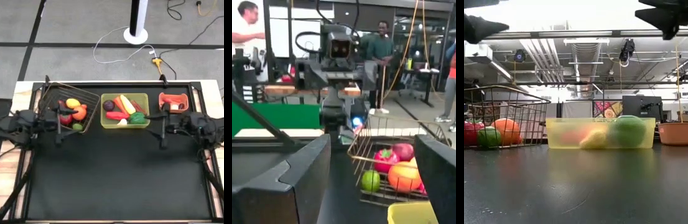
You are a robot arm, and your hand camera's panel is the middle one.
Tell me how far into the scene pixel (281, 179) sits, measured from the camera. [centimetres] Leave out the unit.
6.2
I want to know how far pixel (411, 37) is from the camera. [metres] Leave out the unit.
4.437
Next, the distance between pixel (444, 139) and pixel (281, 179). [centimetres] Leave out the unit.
74.6
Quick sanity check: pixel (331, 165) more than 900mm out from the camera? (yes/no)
No.
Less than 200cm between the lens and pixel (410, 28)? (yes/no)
No.
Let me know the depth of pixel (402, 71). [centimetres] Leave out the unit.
434.4
